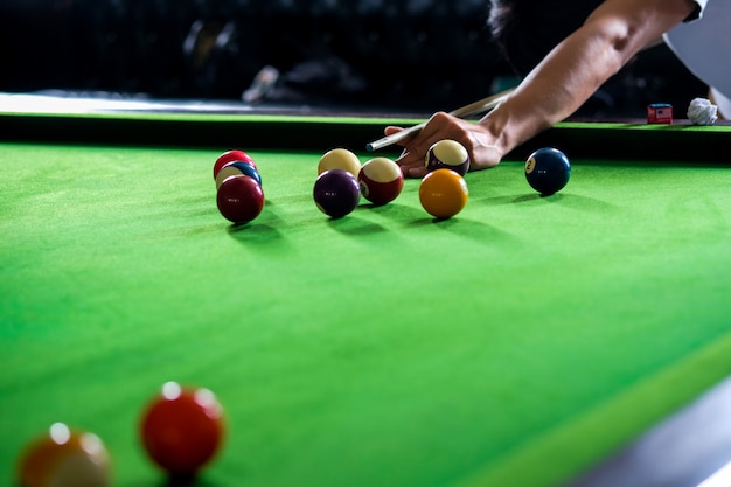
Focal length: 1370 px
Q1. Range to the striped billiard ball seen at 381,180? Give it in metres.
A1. 1.577

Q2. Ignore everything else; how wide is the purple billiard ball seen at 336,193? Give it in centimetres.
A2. 5.3

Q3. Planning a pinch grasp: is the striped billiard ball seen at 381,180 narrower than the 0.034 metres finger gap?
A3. No.

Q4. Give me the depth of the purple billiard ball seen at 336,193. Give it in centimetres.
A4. 148.9

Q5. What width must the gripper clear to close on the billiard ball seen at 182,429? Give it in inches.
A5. 2.3

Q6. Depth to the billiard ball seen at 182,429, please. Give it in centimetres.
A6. 94.7

